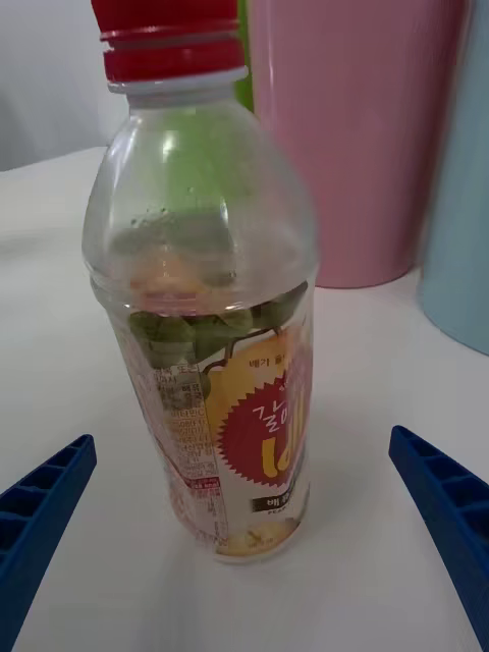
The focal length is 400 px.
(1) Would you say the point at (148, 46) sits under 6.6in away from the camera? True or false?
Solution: true
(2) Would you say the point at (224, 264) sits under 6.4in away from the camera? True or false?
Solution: true
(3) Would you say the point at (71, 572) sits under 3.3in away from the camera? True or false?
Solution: false
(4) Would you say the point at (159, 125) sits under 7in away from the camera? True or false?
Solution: true
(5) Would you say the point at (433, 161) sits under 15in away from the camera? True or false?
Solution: true
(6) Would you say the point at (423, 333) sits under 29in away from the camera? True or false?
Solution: true
